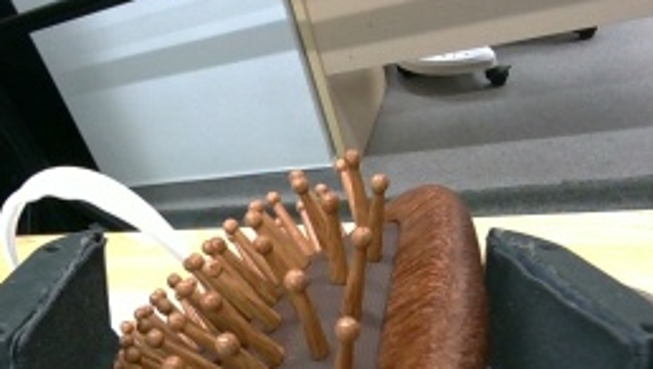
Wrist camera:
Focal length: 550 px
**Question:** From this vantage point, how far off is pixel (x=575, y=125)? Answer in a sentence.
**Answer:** In camera coordinates, pixel (x=575, y=125) has a depth of 150.8 centimeters.

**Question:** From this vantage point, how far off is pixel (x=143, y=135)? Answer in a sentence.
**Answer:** In camera coordinates, pixel (x=143, y=135) has a depth of 159.7 centimeters.

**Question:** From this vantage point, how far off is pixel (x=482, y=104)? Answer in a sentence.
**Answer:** In camera coordinates, pixel (x=482, y=104) has a depth of 172.4 centimeters.

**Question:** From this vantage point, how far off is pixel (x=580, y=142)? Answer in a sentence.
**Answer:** In camera coordinates, pixel (x=580, y=142) has a depth of 144.6 centimeters.

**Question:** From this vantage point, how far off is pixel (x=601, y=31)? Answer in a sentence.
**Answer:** In camera coordinates, pixel (x=601, y=31) has a depth of 189.1 centimeters.

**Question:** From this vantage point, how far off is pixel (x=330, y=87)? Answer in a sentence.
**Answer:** In camera coordinates, pixel (x=330, y=87) has a depth of 142.8 centimeters.

